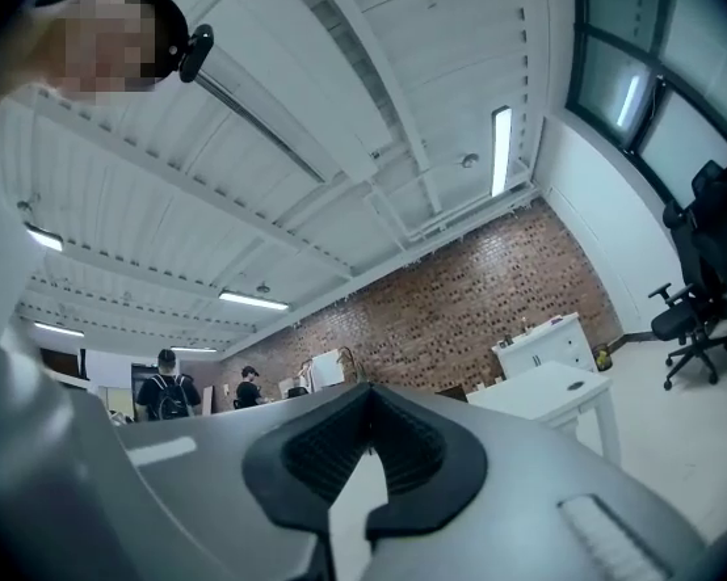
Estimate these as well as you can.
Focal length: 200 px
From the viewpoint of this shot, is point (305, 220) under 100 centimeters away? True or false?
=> False
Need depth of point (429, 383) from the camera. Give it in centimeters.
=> 250.7 centimeters
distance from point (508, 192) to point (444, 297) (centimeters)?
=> 194.7 centimeters
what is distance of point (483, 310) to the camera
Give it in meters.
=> 2.378 meters
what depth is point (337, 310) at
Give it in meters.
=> 3.544 meters
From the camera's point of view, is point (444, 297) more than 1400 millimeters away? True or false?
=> True
